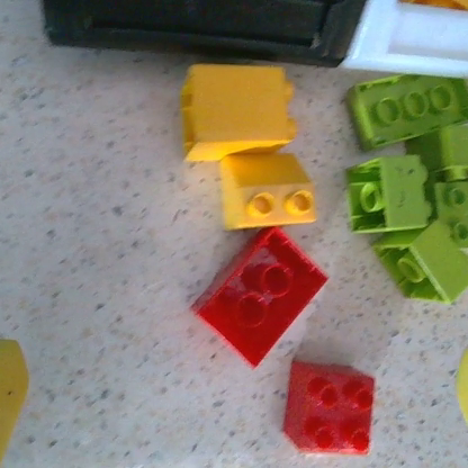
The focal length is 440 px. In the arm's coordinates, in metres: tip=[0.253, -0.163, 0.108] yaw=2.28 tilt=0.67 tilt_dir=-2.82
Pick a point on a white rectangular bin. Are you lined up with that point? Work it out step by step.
White rectangular bin: at (459, 45)
Where the gripper would land, going straight down: (176, 314)
Gap right in the image ≈ 0.116 m
Gap up in the image ≈ 0.118 m
Image right, in the arm's axes = (cos(yaw), sin(yaw)) = (cos(2.28), sin(2.28)) = (-0.651, 0.759)
Image up, in the arm's axes = (-sin(yaw), cos(yaw)) = (-0.759, -0.651)
Move = gap right × image right + gap up × image up = 0.116 × (-0.651, 0.759) + 0.118 × (-0.759, -0.651) = (-0.165, 0.011) m
Goal = tip + move = (0.253, -0.163) + (-0.165, 0.011) = (0.088, -0.152) m
Distance to move = √((-0.165)² + 0.011²) = 0.165 m
Lined up (within 0.02 m)? 0.165 ≥ 0.02, so no
